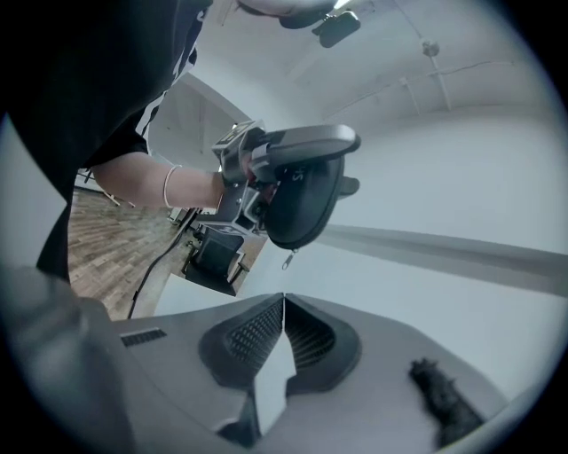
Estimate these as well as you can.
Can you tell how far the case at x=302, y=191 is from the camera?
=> Estimated at 12.8 cm.
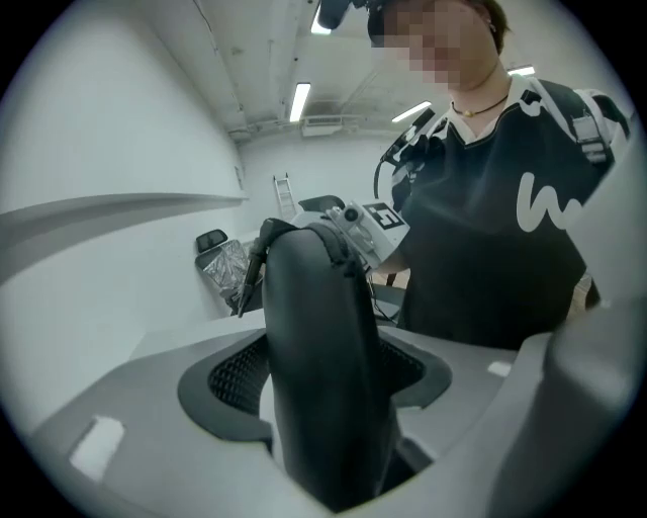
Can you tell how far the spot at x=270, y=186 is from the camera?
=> Estimated at 364.2 cm.
